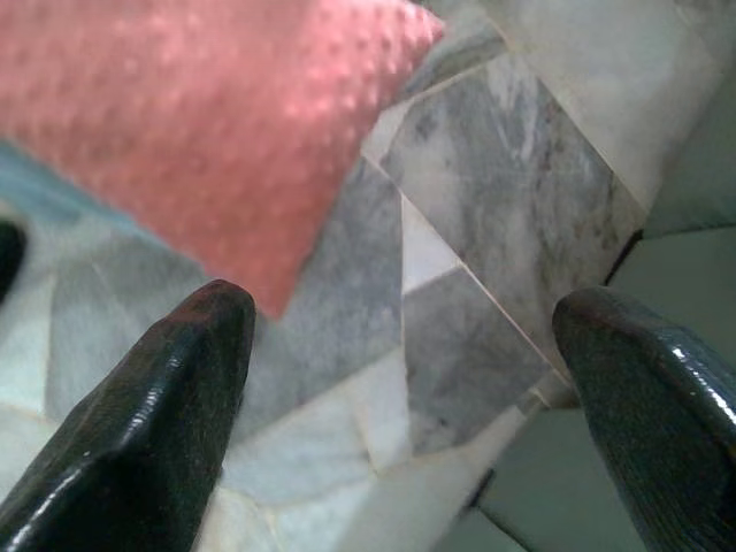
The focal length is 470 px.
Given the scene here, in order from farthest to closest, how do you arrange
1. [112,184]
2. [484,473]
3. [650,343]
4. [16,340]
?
[484,473] → [16,340] → [112,184] → [650,343]

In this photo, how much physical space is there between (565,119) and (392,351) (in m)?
0.479

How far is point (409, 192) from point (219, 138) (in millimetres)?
457

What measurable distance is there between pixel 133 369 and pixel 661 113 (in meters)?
0.986

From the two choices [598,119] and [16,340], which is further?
[598,119]

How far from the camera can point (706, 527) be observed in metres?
0.060

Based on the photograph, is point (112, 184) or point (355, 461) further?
point (355, 461)

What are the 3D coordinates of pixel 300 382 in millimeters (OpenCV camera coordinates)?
(-100, 151, 657)

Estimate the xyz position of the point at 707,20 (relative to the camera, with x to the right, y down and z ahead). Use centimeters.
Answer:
(61.5, -46.9, 85.8)

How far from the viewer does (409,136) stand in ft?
2.305

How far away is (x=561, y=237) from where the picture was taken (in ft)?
2.478

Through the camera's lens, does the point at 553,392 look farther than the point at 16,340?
Yes

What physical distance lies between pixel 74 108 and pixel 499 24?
696mm

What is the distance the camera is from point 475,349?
712 mm

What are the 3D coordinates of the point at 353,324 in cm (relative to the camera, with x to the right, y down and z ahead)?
(-2.6, 7.1, 67.1)

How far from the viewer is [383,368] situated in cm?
67.9

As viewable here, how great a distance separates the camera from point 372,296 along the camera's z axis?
2.224ft

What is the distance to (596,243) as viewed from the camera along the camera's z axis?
0.772 metres

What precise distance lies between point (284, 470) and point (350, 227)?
0.352 meters

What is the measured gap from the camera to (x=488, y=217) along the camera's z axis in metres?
0.725

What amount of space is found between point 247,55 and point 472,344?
1.795 ft

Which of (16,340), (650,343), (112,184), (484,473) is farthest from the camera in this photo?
(484,473)

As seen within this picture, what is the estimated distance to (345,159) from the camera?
0.295 meters
